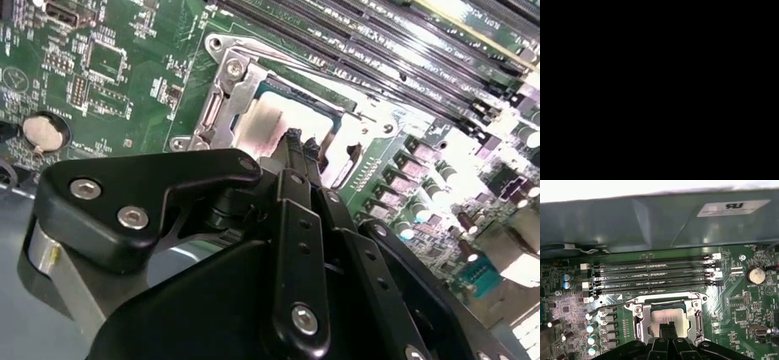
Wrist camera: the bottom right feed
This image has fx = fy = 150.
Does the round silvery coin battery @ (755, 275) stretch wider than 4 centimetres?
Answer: Nope.
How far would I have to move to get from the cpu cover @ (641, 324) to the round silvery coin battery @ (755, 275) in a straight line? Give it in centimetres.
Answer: It comes to 14.9 centimetres.
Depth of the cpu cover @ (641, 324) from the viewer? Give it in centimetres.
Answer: Looks like 16.8 centimetres.
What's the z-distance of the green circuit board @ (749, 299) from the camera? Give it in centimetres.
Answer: About 18.5 centimetres.
